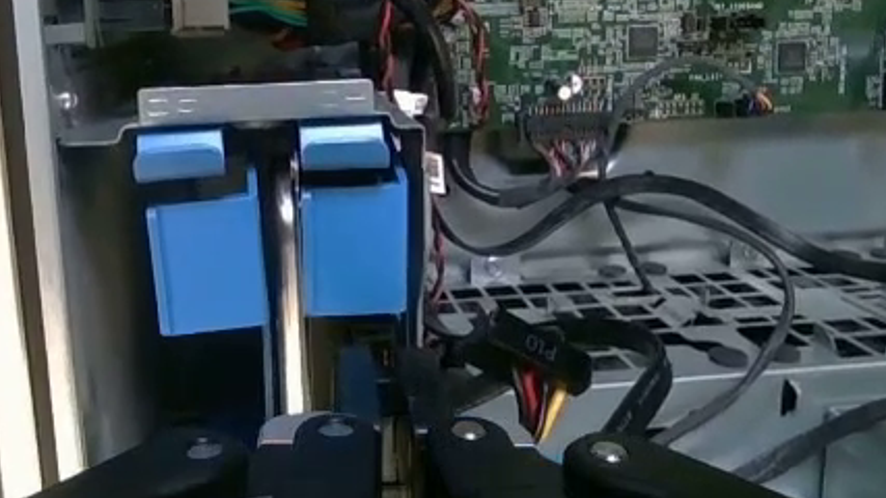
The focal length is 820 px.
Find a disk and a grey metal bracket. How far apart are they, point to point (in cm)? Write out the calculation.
Disk: pixel (357, 239), depth ≈ 16.2 cm
Grey metal bracket: pixel (260, 104), depth ≈ 15.6 cm
Difference across the image ≈ 3.2 cm
Depth difference = 16.2 − 15.6 = 0.6 cm
Distance = √(difference across the image² + depth difference²) = √(3.2² + 0.6²) = 3.3 cm
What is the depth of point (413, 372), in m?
0.153
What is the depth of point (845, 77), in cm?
31.2
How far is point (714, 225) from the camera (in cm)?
32.3
